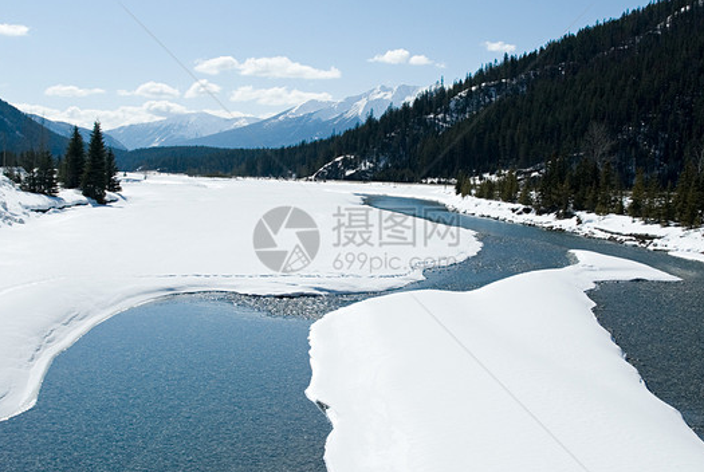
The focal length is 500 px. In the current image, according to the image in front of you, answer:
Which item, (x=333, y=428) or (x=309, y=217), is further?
(x=309, y=217)

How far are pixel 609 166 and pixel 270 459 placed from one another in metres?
52.6

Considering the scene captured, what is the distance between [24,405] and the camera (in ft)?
29.4

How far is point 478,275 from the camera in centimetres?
2179

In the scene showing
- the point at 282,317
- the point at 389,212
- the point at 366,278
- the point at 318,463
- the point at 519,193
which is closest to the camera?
the point at 318,463

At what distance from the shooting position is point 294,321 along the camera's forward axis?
1502 cm

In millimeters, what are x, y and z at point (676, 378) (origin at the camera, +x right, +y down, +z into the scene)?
(7157, 3160, 11021)

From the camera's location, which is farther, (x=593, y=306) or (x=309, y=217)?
(x=309, y=217)

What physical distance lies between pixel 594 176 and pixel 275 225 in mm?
38001

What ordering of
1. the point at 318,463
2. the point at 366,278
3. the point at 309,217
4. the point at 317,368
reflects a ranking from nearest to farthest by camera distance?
the point at 318,463, the point at 317,368, the point at 366,278, the point at 309,217

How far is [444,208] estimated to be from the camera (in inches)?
2512

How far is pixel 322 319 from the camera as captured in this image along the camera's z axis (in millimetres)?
15049

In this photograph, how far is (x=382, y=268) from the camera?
2204 cm

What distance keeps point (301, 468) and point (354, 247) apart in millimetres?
19320

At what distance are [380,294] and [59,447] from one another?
39.1 feet

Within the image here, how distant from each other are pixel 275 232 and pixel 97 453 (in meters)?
22.7

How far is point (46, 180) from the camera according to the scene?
4478cm

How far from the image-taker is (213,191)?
72754 mm

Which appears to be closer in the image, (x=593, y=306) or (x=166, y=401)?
(x=166, y=401)

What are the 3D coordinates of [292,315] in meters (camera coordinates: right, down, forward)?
(-1.82, 2.48, 15.57)

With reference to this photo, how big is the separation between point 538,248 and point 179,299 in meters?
22.3

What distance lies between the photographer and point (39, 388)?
9719 millimetres

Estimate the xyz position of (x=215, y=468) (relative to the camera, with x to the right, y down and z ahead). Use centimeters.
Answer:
(-197, 336, 725)
